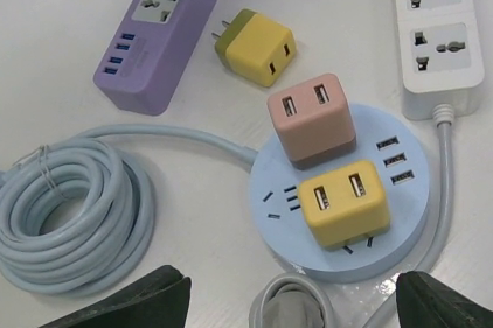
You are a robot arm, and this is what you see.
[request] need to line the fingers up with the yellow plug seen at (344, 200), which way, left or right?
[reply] Right
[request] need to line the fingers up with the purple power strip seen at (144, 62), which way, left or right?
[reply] Left
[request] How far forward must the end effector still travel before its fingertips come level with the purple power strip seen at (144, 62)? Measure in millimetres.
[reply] 220 millimetres
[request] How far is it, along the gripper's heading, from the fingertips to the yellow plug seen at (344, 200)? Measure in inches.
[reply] 2.6 inches
